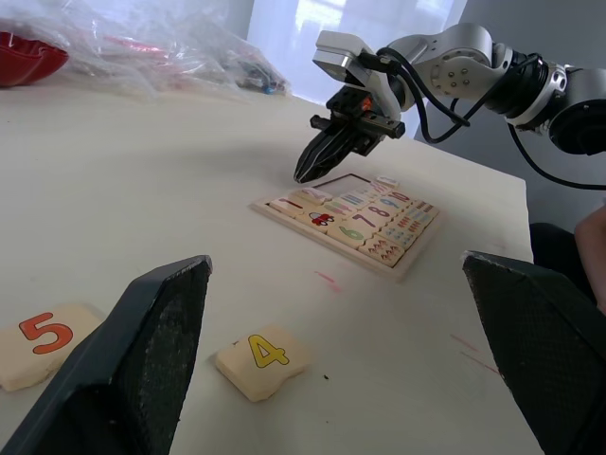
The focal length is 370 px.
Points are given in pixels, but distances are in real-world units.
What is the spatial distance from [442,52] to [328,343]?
0.295 meters

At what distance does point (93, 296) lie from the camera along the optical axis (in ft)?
0.533

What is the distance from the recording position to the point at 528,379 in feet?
0.249

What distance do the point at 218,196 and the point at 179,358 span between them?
0.226 metres

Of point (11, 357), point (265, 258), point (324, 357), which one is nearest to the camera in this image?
point (11, 357)

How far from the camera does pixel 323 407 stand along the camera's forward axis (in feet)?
0.470

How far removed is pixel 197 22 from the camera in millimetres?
710

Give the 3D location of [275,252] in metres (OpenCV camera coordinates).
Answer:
(-0.020, 0.015, 0.240)

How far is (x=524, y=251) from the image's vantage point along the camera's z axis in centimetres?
37.5

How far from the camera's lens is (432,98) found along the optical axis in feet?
1.208

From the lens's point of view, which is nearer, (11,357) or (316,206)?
(11,357)

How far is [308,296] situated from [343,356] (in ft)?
0.146

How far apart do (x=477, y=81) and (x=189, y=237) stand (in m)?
0.301

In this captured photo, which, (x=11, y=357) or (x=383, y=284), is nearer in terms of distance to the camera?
(x=11, y=357)

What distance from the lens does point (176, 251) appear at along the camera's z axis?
0.211 metres

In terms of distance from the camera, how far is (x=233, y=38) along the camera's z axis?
2.601ft

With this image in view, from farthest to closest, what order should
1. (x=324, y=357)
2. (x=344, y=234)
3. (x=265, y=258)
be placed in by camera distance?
(x=344, y=234)
(x=265, y=258)
(x=324, y=357)

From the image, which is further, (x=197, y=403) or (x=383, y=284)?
(x=383, y=284)

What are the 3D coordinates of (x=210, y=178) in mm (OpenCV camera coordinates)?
(-83, -43, 324)

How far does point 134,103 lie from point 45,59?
10.6 centimetres

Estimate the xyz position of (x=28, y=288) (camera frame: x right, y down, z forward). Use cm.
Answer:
(-11.8, 2.5, 15.6)

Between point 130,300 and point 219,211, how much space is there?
208 mm

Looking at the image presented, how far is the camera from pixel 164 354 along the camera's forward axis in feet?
0.228
